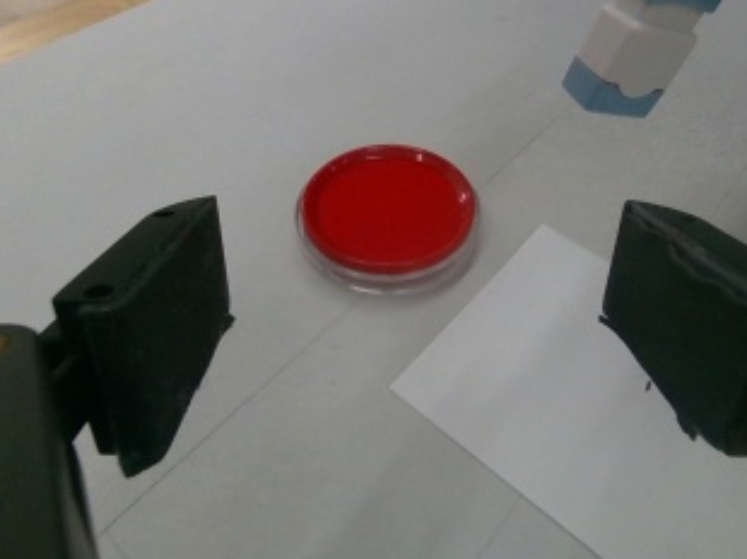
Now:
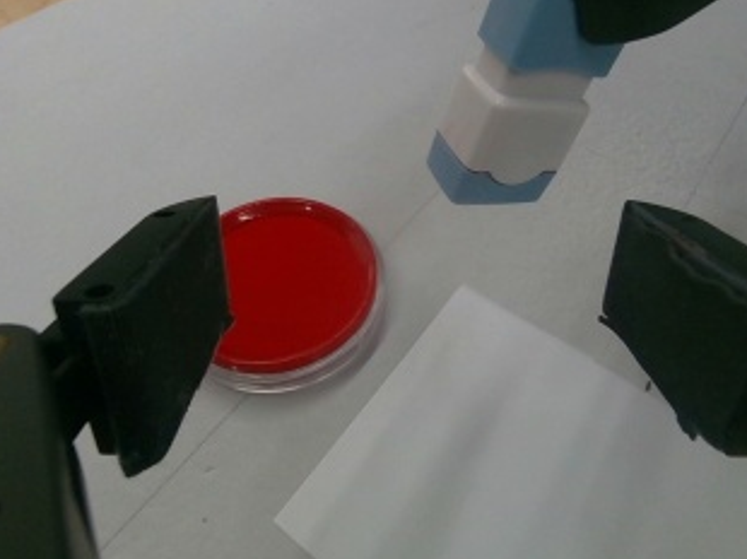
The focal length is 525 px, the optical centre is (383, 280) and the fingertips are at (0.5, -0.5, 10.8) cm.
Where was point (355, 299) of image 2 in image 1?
[454, 226]
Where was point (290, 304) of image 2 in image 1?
[398, 225]
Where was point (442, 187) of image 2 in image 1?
[577, 99]
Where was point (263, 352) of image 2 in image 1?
[376, 258]
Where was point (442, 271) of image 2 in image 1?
[527, 211]
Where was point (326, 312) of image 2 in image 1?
[430, 233]
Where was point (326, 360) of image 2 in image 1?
[431, 267]
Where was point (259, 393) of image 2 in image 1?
[371, 293]
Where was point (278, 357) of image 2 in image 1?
[388, 262]
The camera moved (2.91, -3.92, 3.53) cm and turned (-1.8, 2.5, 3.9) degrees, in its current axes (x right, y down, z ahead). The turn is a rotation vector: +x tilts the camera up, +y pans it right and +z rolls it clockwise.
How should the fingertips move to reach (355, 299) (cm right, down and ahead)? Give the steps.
Match in image 1: (454, 226)
Lens distortion: small
Without the rotation = (454, 226) rotated by (1.8, -2.5, -3.9) degrees = (427, 206)
Shift in y = 206 − 299 = -93 px
Pixels from centre = 206 − 280 = -74 px
Depth = (focal length × move down − pixels from centre × move ahead) / shift = (525 × (-3.92) − (-74) × 3.53) / (-93) = (-2058 − (-261.22)) / (-93) = -1796.78 / (-93) = 19.3 cm
Right of the camera = (x − centre x) × depth / focal length = (355 − 383) × 19.3 / 525 = -1.0 cm
Down from the camera = (y − centre y) × depth / focal length = (299 − 280) × 19.3 / 525 = 0.7 cm
Offset = (right, down, depth) − fingertips = (-1.0, 0.7, 19.3) − (0.5, -0.5, 10.8) = (-1.5, 1.2, 8.5) cm
Would the fingertips close on that exact spot? no
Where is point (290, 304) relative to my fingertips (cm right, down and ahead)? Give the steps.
Match in image 1: (398, 225)
Lens distortion: small
Without the rotation = (398, 225) rotated by (1.8, -2.5, -3.9) degrees = (371, 208)
Shift in y = 208 − 304 = -96 px
Pixels from centre = 208 − 280 = -72 px
Depth = (focal length × move down − pixels from centre × move ahead) / shift = (525 × (-3.92) − (-72) × 3.53) / (-96) = (-2058 − (-254.16)) / (-96) = -1803.84 / (-96) = 18.8 cm
Right of the camera = (x − centre x) × depth / focal length = (290 − 383) × 18.8 / 525 = -3.3 cm
Down from the camera = (y − centre y) × depth / focal length = (304 − 280) × 18.8 / 525 = 0.9 cm
Offset = (right, down, depth) − fingertips = (-3.3, 0.9, 18.8) − (0.5, -0.5, 10.8) = (-3.8, 1.4, 8.0) cm
Would the fingertips close on that exact spot? no
